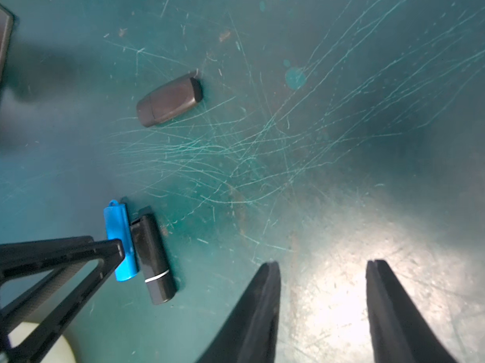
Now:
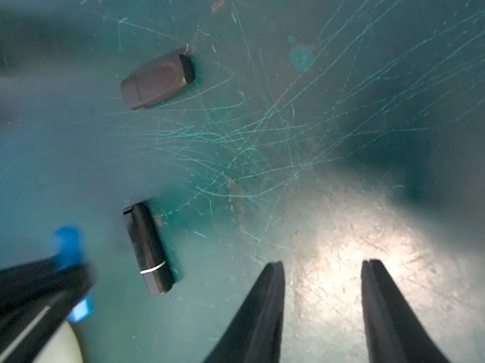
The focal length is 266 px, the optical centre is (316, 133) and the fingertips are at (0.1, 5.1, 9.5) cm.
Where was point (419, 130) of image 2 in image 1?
[394, 135]
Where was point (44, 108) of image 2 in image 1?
[61, 130]
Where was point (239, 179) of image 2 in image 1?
[240, 186]
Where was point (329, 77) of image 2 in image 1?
[318, 93]
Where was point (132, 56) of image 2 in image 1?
[147, 80]
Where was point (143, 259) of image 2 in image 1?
[148, 267]
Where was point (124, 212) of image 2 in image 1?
[132, 223]
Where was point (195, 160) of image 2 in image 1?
[200, 171]
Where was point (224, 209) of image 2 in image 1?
[226, 215]
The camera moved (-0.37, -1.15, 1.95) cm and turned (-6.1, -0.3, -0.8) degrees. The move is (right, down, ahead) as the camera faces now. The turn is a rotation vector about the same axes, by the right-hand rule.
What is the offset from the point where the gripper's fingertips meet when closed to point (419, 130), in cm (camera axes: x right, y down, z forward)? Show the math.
In image 1: (394, 135)
Lens distortion: small
With the camera's turn undone = (394, 135) rotated by (6.1, 0.3, 0.8) degrees = (396, 108)
Shift in x = 396 - 419 = -23 px
Pixels from centre = 396 - 316 = 80 px
Depth = (focal length * move right - pixels from centre * move ahead) / shift = (266 * (-0.37) - 80 * 1.95) / (-23) = (-98.42 - 156) / (-23) = -254.42 / (-23) = 11.1 cm
Right of the camera = (x - centre x) * depth / focal length = (419 - 316) * 11.1 / 266 = 4.3 cm
Down from the camera = (y - centre y) * depth / focal length = (130 - 133) * 11.1 / 266 = -0.1 cm
Offset = (right, down, depth) - fingertips = (4.3, -0.1, 11.1) - (0.1, 5.1, 9.5) = (4.2, -5.2, 1.6) cm
Between the fingers? no
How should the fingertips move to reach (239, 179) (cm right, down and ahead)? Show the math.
In image 1: (240, 186)
Lens distortion: small
With the camera's turn undone = (240, 186) rotated by (6.1, 0.3, 0.8) degrees = (242, 156)
Shift in y = 156 - 179 = -23 px
Pixels from centre = 156 - 133 = 23 px
Depth = (focal length * move down - pixels from centre * move ahead) / shift = (266 * (-1.15) - 23 * 1.95) / (-23) = (-305.9 - 44.85) / (-23) = -350.75 / (-23) = 15.2 cm
Right of the camera = (x - centre x) * depth / focal length = (239 - 316) * 15.2 / 266 = -4.4 cm
Down from the camera = (y - centre y) * depth / focal length = (179 - 133) * 15.2 / 266 = 2.6 cm
Offset = (right, down, depth) - fingertips = (-4.4, 2.6, 15.2) - (0.1, 5.1, 9.5) = (-4.5, -2.5, 5.7) cm
Between the fingers? no
